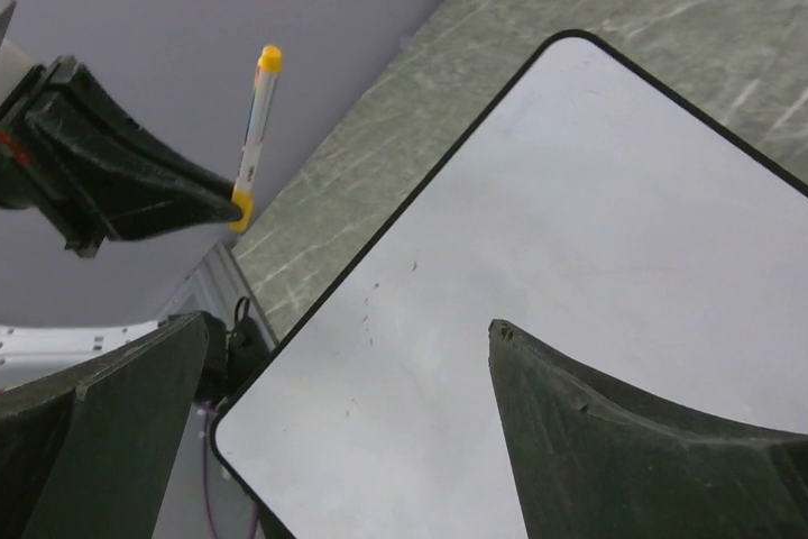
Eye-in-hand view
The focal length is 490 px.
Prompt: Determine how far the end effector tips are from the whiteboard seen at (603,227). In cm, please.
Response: approximately 24.5 cm

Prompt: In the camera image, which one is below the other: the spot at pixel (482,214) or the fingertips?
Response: the fingertips

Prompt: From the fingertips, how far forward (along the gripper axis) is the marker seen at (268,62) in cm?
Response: approximately 13.9 cm

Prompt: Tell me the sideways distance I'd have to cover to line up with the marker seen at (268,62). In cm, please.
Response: left 3.9 cm

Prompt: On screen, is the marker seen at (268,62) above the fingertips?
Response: yes

